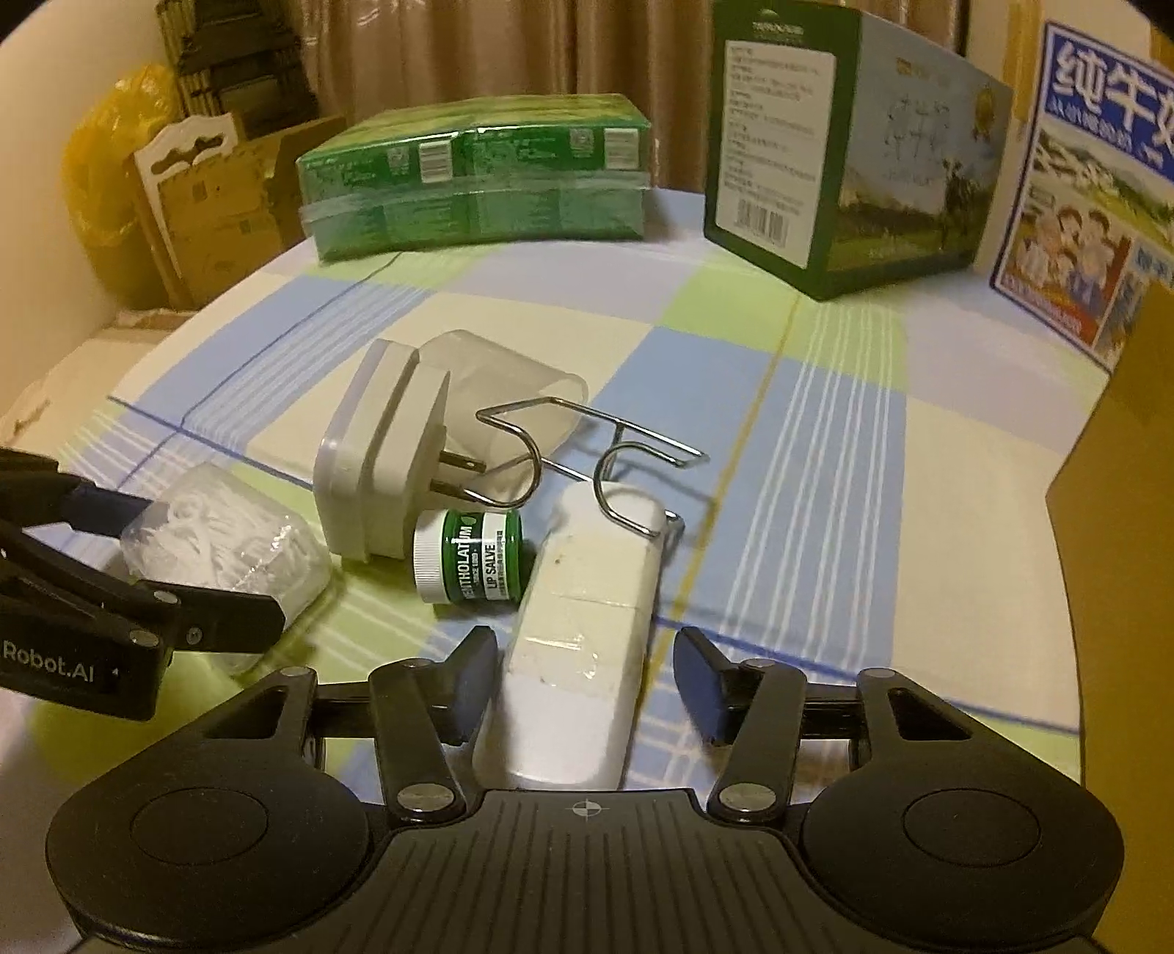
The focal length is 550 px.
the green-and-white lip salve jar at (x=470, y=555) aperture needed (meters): 0.033
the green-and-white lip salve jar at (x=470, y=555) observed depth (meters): 0.164
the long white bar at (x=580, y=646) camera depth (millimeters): 151
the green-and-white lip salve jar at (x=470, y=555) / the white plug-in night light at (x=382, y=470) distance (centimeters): 3.7
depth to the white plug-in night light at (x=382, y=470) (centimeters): 14.9
